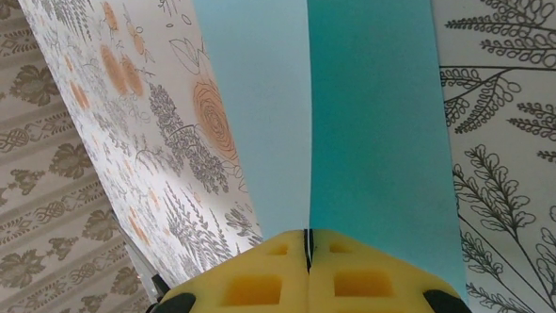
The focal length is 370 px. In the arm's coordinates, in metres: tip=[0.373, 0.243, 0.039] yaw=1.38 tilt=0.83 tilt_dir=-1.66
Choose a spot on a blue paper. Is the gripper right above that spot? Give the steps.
Blue paper: pixel (381, 174)
Going straight down, the gripper lands at: (373, 197)
Error right in the picture ~ 0.002 m
Error up in the picture ~ 0.010 m
Picture right, in the arm's axes = (cos(yaw), sin(yaw)) = (cos(1.38), sin(1.38)) = (0.190, 0.982)
Picture up, in the arm's axes = (-sin(yaw), cos(yaw)) = (-0.982, 0.190)
Move = error right * picture right + error up * picture up = 0.002 * (0.190, 0.982) + 0.010 * (-0.982, 0.190) = (-0.009, 0.004) m
Target = tip + move = (0.373, 0.243) + (-0.009, 0.004) = (0.364, 0.247) m
Length of the move = sqrt((-0.009)**2 + 0.004**2) = 0.010 m
Lined up (within 0.02 m)? 0.010 < 0.02, so yes
